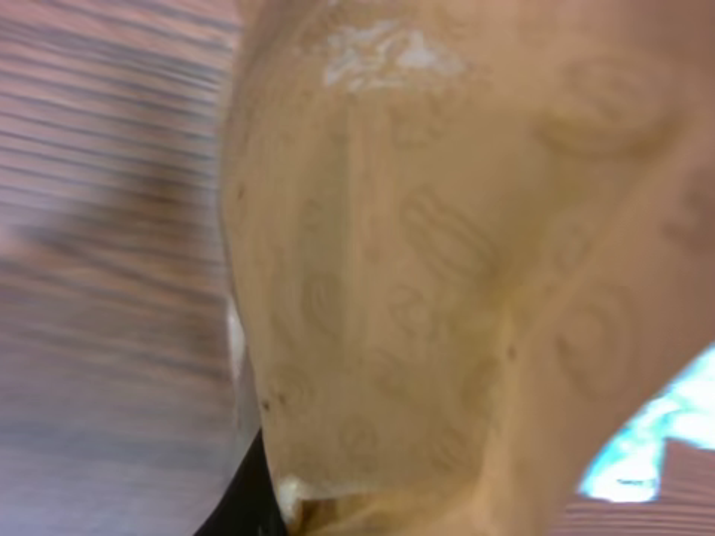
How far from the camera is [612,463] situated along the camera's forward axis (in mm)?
293

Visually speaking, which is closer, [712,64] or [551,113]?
[551,113]

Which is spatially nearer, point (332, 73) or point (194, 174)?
point (194, 174)

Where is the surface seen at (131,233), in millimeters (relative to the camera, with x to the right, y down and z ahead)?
(-95, -15, 195)

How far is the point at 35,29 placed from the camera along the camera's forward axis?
18.0 centimetres

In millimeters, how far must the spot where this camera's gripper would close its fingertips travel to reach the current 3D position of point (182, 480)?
142

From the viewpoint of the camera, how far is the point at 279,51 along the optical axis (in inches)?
8.98

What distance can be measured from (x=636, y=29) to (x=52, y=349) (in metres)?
0.386

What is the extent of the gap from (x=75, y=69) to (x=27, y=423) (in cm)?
14.3

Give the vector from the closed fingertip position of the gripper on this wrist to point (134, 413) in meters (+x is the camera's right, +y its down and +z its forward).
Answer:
(-0.086, 0.027, 0.101)

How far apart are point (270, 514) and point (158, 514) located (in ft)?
0.567

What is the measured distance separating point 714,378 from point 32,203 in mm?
384

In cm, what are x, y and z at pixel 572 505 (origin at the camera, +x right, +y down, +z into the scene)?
(13.0, 14.4, 30.1)

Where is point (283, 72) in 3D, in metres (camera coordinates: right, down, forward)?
(-0.036, -0.094, 0.229)

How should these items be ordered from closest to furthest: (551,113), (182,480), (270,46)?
(182,480)
(270,46)
(551,113)

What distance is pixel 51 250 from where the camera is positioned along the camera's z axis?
0.599 feet

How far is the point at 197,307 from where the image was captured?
0.680 ft

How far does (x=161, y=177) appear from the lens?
20.1 cm

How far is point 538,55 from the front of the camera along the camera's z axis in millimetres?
298

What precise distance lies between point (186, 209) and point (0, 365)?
94mm

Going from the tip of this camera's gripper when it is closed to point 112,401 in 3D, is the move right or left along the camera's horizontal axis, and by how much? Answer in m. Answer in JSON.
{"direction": "left", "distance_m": 0.094}

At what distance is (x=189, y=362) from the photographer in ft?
0.674

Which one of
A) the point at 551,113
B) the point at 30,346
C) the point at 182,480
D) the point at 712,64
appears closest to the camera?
the point at 30,346

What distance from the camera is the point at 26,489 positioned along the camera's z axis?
179mm

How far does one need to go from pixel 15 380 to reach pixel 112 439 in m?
0.044

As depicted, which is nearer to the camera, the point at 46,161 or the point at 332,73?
the point at 46,161

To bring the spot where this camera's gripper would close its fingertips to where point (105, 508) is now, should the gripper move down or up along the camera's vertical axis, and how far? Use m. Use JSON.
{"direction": "down", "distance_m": 0.065}
